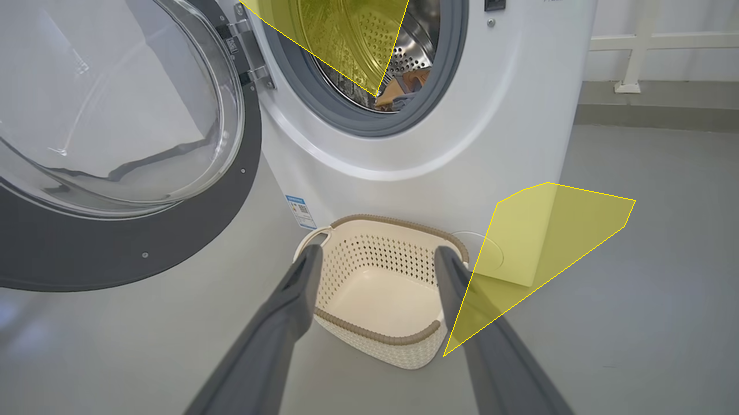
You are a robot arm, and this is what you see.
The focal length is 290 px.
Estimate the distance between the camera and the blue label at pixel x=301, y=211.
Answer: 0.717m.
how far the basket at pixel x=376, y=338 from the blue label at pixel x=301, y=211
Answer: 0.440m.
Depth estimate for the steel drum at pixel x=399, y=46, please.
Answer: 0.653m.
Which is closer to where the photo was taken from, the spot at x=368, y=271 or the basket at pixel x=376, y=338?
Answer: The basket at pixel x=376, y=338.
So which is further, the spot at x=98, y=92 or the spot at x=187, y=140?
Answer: The spot at x=187, y=140.
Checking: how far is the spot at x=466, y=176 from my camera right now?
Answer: 0.409m.
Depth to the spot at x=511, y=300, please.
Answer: 0.484m.
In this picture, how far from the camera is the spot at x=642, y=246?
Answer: 0.515m.
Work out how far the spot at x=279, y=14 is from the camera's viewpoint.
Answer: 0.438m.
